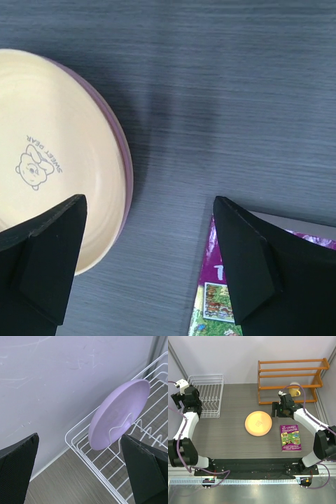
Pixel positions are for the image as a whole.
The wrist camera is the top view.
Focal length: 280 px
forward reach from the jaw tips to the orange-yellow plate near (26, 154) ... 92 millimeters
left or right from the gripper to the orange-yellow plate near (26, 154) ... left
